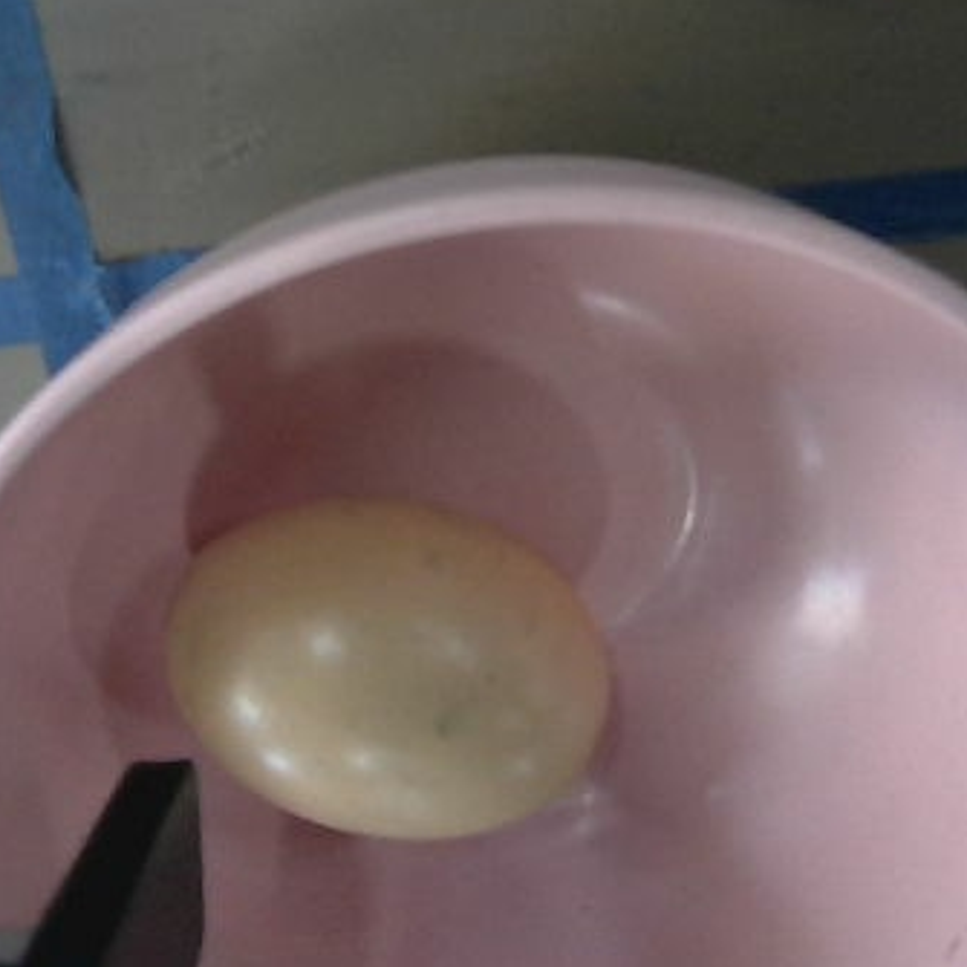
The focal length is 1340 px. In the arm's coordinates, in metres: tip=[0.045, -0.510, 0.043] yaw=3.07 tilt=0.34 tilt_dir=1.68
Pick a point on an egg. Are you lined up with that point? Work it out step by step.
Egg: pixel (379, 662)
Spot straight below the gripper: (573, 703)
Error right in the image ≈ -0.025 m
Error up in the image ≈ 0.010 m
Image right, in the arm's axes = (cos(yaw), sin(yaw)) = (cos(3.07), sin(3.07)) = (-0.997, 0.072)
Image up, in the arm's axes = (-sin(yaw), cos(yaw)) = (-0.072, -0.997)
Move = error right * image right + error up * image up = -0.025 * (-0.997, 0.072) + 0.010 * (-0.072, -0.997) = (0.024, -0.012) m
Goal = tip + move = (0.045, -0.510) + (0.024, -0.012) = (0.069, -0.522) m
Distance to move = sqrt(0.024^2 + (-0.012)^2) = 0.027 m
Lined up (within 0.02 m)? 0.027 >= 0.02, so no
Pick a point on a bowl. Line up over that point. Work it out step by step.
Bowl: pixel (847, 532)
Spot straight below the gripper: (573, 703)
Error right in the image ≈ 0.038 m
Error up in the image ≈ 0.018 m
Image right, in the arm's axes = (cos(yaw), sin(yaw)) = (cos(3.07), sin(3.07)) = (-0.997, 0.072)
Image up, in the arm's axes = (-sin(yaw), cos(yaw)) = (-0.072, -0.997)
Move = error right * image right + error up * image up = 0.038 * (-0.997, 0.072) + 0.018 * (-0.072, -0.997) = (-0.039, -0.015) m
Goal = tip + move = (0.045, -0.510) + (-0.039, -0.015) = (0.006, -0.525) m
Distance to move = sqrt((-0.039)^2 + (-0.015)^2) = 0.042 m
Lined up to begin with (within 0.02 m)? 0.042 >= 0.02, so no
